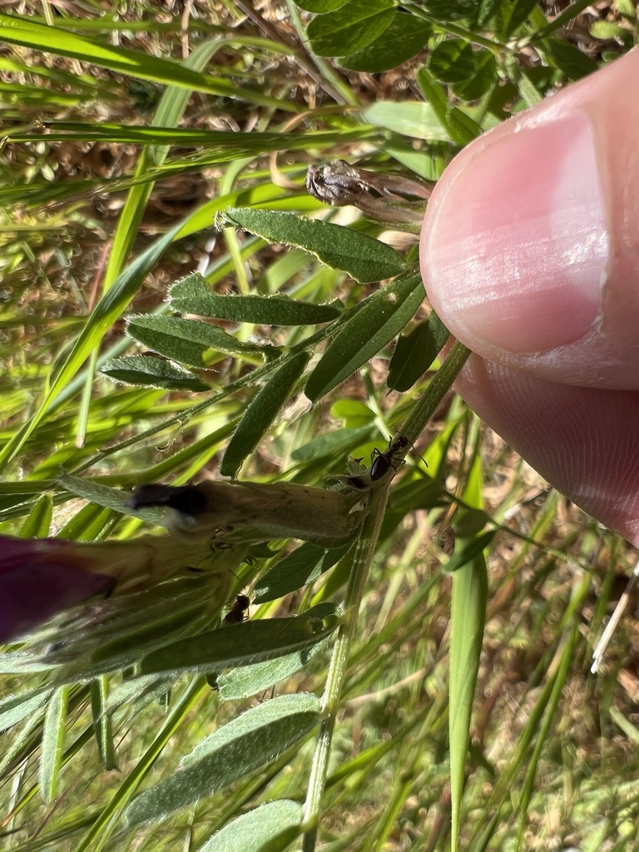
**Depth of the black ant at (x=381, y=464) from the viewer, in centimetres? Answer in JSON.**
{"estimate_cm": 7.0}

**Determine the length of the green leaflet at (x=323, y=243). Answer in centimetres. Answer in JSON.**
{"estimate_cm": 1.3}

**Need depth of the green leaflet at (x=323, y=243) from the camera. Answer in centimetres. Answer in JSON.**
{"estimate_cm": 7.2}

